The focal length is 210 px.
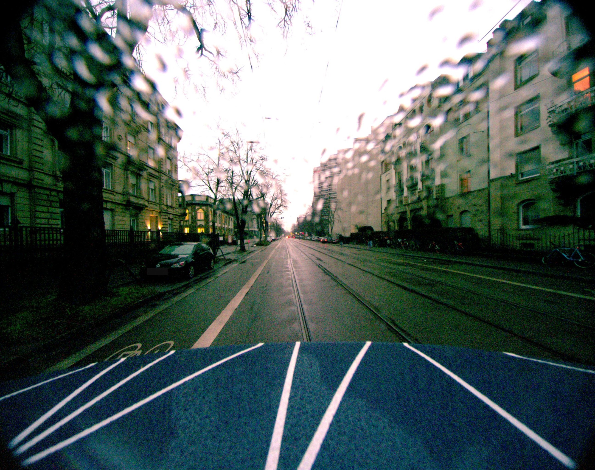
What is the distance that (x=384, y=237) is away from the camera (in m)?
25.8

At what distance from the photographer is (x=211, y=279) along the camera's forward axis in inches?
356

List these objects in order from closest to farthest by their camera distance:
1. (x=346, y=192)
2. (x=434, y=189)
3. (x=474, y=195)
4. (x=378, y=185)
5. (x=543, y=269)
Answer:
(x=543, y=269)
(x=474, y=195)
(x=434, y=189)
(x=378, y=185)
(x=346, y=192)

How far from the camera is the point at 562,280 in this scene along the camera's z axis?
6987 mm

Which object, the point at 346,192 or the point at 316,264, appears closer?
the point at 316,264

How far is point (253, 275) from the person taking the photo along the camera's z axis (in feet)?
30.2

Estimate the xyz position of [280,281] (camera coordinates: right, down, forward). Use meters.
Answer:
(-0.67, 1.64, 7.74)

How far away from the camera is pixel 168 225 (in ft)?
86.8

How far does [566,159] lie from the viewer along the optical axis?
12.6 m

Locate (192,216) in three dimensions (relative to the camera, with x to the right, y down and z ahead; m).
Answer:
(-19.89, -3.98, 38.94)

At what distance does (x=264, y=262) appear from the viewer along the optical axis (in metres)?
13.5

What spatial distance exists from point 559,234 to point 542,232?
122cm

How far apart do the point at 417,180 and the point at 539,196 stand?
12.9 m

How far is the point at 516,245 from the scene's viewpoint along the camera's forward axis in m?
15.8

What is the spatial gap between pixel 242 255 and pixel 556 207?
22903 mm

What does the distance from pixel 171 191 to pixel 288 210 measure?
107 feet

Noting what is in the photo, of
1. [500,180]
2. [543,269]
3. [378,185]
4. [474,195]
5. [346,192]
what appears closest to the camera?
[543,269]

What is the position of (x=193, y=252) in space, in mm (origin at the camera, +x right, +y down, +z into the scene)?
(-4625, 652, 9227)

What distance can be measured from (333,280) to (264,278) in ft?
9.12

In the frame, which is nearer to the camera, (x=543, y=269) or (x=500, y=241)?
(x=543, y=269)

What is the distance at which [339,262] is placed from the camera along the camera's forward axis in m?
12.8

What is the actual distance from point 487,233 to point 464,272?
13.1 meters

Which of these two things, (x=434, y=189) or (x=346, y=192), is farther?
(x=346, y=192)
